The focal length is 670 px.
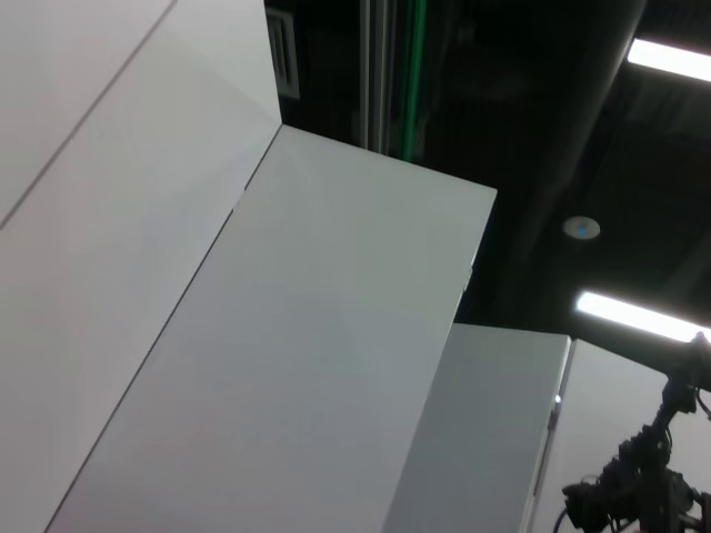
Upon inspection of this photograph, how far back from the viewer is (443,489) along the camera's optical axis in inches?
55.60

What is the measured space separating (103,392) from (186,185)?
0.910 feet

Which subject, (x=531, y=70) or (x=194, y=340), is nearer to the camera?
(x=194, y=340)

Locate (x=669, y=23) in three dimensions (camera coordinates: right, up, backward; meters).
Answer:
(1.105, 0.849, -2.351)

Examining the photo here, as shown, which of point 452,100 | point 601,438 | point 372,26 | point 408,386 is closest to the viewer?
point 408,386

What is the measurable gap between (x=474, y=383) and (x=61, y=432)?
97.4 centimetres

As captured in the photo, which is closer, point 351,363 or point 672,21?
point 351,363

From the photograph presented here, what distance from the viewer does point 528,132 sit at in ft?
9.323

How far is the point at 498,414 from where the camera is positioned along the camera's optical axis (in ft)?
4.786

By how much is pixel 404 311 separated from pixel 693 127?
2.240 m

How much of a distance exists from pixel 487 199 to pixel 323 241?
0.278 m

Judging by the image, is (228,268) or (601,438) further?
(601,438)

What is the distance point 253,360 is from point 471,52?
2009mm

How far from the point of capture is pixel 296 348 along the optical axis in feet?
3.089

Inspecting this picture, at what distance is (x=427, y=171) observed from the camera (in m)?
1.110

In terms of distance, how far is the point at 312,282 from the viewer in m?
0.991

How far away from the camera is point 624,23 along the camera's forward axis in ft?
7.322

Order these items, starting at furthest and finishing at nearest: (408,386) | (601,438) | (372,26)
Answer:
(372,26) → (601,438) → (408,386)

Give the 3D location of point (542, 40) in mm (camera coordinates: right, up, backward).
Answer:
(701, 829, -2462)

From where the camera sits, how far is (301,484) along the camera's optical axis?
2.818 ft

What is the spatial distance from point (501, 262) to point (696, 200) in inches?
38.67

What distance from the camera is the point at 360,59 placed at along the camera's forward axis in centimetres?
242.0

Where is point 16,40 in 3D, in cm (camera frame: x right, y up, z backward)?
(-25.5, 17.7, -52.5)
